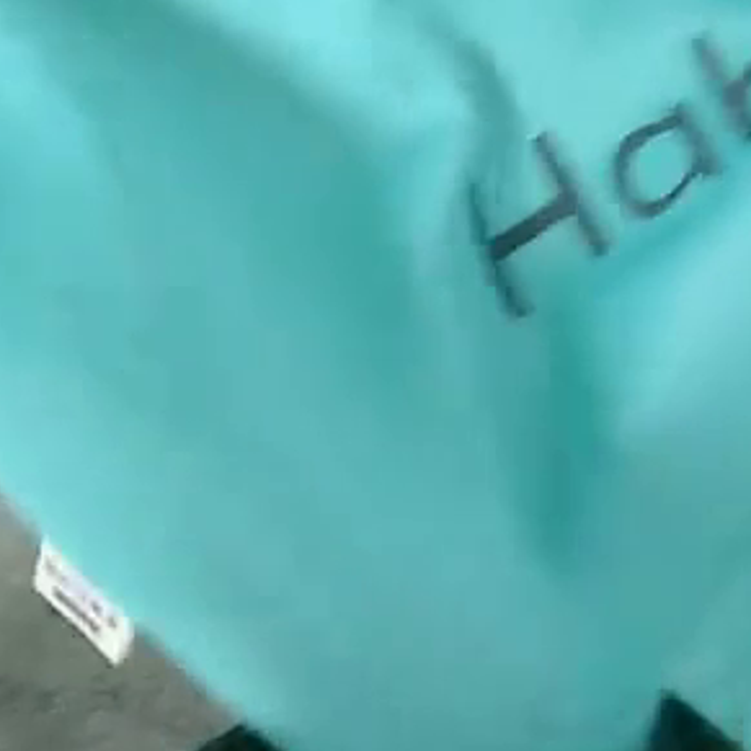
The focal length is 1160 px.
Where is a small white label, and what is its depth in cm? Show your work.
Position in the image: (107, 636)
Edges: (37, 562), (127, 647)
Apparent size = sqrt((127 - 37)**2 + (647 - 562)**2) = 124 px
Actual size ~ 2.2 cm
Depth = focal length * actual size / apparent size = 1160 * 2.2 / 124 = 20.6 cm
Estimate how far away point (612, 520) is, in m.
0.146
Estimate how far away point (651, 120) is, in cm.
13.9
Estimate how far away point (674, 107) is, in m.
0.139
